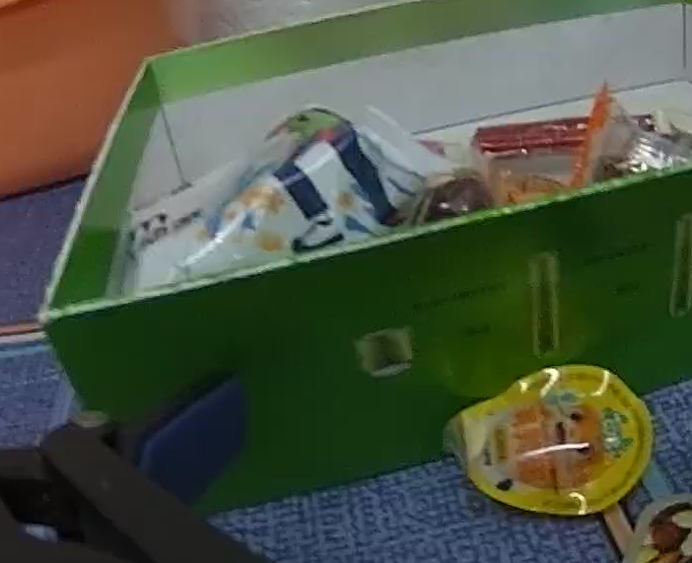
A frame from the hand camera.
From the viewpoint of this shot, is the jelly cup at 559,440 under 12 cm away? (Y/N)
(Use NOT_FOUND if it's out of view.)

N

In this image, which is closer: pixel 506,103 or pixel 368,380?

pixel 368,380

Give me the depth of the green box at 657,277. [cm]
(Use NOT_FOUND if it's out of view.)

16.6

What distance is the small wrapper at 677,533 from the camera at? [cm]
(Use NOT_FOUND if it's out of view.)

14.6

which one closer to camera, pixel 358,445 or pixel 237,137?

pixel 358,445

